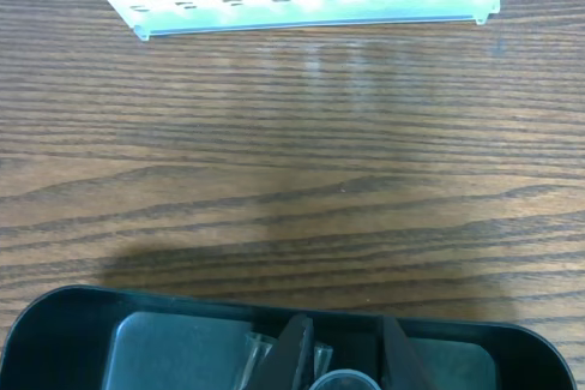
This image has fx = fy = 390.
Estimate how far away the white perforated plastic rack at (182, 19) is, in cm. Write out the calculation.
Actual span ~ 18.0 cm
Edges: (124, 20), (486, 20)
Apparent span = 486 - 124 = 362 px
Depth = focal length * actual span / apparent span = 390 * 18.0 / 362 = 19.4 cm
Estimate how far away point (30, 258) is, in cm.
18.0
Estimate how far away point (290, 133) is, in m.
0.190
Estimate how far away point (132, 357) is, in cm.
16.8
